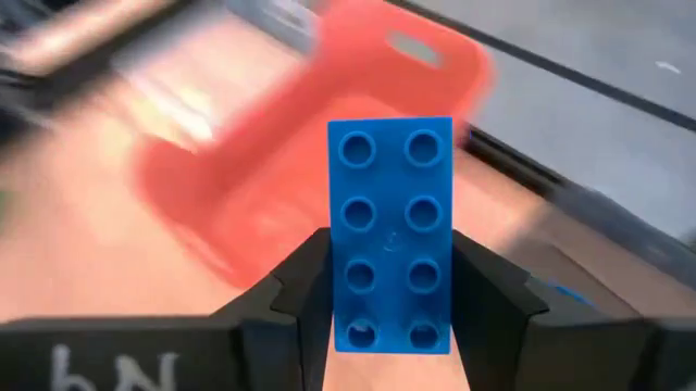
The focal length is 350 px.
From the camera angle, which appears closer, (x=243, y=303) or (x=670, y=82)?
(x=243, y=303)

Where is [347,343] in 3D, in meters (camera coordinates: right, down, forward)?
(0.000, 0.041, 0.094)

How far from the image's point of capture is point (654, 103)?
1.17 metres

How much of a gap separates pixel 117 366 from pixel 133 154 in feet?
1.47

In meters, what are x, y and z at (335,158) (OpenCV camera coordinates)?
(-0.003, -0.009, 0.092)

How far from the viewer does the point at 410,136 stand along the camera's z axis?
87 mm

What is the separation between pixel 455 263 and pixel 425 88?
12.08 inches

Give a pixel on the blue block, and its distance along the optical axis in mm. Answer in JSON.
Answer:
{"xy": [392, 234], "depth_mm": 90}

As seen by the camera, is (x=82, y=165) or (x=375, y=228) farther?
(x=82, y=165)

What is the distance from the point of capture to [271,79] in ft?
1.50

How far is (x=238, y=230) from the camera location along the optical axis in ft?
1.16

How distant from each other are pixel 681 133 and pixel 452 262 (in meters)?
1.50

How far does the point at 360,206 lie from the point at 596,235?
11.20 inches

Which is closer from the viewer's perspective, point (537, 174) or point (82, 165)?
point (537, 174)

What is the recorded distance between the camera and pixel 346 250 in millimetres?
92

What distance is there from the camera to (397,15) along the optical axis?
32.9 centimetres

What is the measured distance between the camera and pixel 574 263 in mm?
279

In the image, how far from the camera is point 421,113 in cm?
38.0
